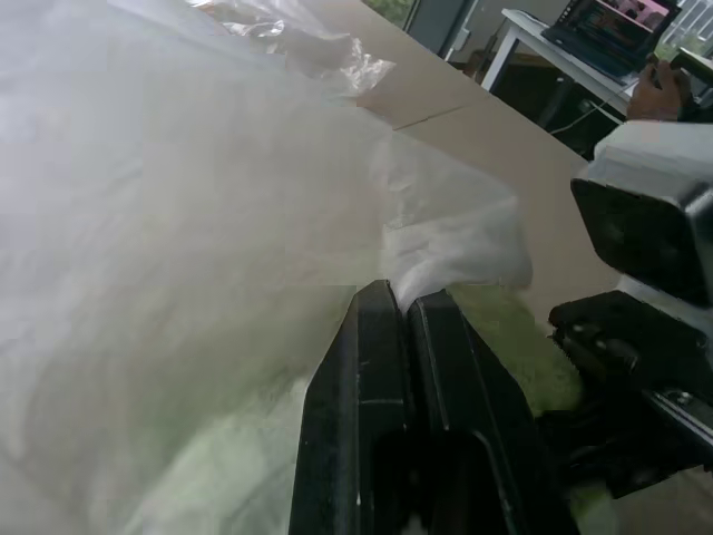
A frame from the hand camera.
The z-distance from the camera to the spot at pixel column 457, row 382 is six centimetres.
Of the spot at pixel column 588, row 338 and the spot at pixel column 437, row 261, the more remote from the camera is the spot at pixel column 588, row 338.
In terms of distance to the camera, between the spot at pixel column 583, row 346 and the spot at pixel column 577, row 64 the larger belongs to the spot at pixel column 577, row 64.
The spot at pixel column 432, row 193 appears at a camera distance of twelve centimetres.
